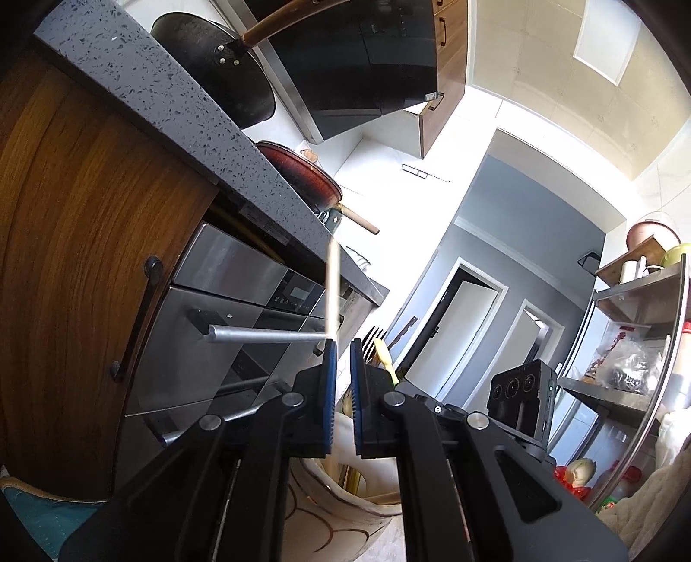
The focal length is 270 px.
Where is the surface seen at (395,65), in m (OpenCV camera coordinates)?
(0.203, -0.829, 0.744)

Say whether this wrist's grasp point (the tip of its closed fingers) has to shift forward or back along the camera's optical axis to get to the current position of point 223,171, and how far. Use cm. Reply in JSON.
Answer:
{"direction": "forward", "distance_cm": 6.4}

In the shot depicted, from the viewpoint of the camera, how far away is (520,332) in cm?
331.4

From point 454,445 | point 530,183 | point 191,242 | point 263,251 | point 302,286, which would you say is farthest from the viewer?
point 530,183

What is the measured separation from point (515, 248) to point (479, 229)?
65.5 centimetres

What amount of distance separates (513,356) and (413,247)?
10.863 feet

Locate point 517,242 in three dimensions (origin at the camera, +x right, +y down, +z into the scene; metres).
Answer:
(2.589, -0.608, 3.275)

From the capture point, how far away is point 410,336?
3.656m

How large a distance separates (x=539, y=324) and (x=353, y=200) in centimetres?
383.7

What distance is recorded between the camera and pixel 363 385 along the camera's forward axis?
8.9cm

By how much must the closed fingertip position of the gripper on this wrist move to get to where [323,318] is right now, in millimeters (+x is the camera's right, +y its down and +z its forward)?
(-49, 60, 578)

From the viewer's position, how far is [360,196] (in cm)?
132.0

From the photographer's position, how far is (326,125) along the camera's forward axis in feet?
3.143

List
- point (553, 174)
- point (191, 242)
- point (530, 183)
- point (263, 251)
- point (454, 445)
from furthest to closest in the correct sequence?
point (530, 183)
point (553, 174)
point (263, 251)
point (191, 242)
point (454, 445)

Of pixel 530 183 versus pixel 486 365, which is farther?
pixel 486 365

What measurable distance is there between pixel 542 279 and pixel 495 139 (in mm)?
3080

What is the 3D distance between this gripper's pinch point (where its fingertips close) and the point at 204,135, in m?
0.180

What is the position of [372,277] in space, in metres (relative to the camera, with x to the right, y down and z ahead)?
(0.142, -0.027, 1.227)

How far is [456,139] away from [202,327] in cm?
151.3

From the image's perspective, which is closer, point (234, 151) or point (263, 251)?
point (234, 151)

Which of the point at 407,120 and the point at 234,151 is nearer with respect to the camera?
the point at 234,151

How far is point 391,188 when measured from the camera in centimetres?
128.3

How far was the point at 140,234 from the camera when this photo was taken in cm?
17.7

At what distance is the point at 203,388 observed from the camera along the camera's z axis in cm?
37.9

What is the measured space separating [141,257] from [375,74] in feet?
3.310

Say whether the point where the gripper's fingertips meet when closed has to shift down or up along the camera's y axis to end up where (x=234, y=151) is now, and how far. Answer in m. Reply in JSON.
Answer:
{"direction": "up", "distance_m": 0.145}

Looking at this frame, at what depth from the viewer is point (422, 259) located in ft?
3.871
